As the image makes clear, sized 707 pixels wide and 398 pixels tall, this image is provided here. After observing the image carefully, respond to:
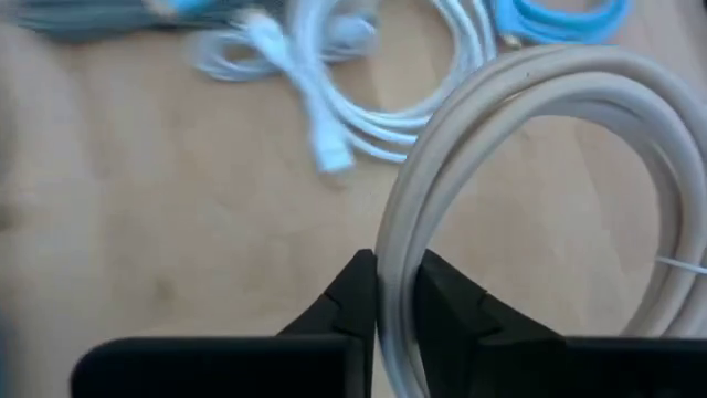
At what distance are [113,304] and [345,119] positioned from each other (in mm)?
178

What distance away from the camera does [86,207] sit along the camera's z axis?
0.710 feet

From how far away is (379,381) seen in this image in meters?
0.220

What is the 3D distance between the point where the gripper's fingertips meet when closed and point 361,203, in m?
0.129

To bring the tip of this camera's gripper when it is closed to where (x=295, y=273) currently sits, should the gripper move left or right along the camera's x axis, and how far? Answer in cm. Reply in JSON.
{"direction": "left", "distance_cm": 4.8}

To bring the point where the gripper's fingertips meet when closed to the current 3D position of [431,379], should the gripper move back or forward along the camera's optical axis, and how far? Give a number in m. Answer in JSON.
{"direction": "back", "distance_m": 0.030}

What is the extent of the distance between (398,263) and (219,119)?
189 mm

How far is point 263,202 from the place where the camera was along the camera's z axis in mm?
230

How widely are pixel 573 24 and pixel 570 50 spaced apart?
215 millimetres

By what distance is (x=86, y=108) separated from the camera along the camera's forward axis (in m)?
0.226

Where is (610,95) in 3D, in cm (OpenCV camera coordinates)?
(7.1, -2.9, 9.8)

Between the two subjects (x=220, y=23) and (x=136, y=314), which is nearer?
(x=136, y=314)

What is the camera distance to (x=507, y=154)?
0.256m

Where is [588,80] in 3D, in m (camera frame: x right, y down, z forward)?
(0.062, -0.032, 0.094)

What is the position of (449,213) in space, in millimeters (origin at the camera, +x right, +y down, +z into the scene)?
(64, 8, 243)

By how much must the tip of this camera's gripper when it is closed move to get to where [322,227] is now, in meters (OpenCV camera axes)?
(-0.032, -0.002, 0.123)

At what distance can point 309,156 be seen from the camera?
0.782 feet

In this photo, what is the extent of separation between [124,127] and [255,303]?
0.140 metres

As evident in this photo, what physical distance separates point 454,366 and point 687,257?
110 millimetres

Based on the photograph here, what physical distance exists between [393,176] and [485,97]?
15.3 centimetres

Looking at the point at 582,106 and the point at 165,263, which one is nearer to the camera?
the point at 582,106

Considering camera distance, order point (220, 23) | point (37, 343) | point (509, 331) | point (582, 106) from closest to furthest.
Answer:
point (509, 331)
point (582, 106)
point (37, 343)
point (220, 23)

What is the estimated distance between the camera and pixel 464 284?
7.8cm

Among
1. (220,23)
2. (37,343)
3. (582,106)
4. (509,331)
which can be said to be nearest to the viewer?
(509,331)

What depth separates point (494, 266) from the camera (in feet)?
0.791

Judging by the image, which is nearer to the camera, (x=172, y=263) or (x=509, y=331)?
(x=509, y=331)

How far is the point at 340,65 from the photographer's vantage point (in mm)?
252
